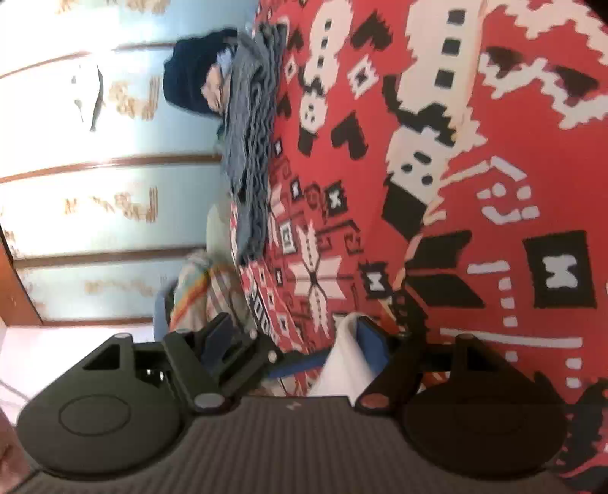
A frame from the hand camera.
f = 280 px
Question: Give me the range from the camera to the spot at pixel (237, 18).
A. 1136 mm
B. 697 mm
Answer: A. 1136 mm

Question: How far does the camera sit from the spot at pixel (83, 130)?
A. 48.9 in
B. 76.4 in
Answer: A. 48.9 in

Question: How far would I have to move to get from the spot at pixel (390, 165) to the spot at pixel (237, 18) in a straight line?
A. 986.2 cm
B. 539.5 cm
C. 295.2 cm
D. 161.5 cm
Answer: D. 161.5 cm

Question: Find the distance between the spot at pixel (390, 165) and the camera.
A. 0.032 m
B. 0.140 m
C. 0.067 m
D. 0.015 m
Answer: B. 0.140 m

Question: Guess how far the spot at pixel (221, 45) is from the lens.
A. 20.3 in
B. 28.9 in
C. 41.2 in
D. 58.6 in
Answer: C. 41.2 in

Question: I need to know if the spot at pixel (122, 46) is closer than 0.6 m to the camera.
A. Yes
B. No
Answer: B. No

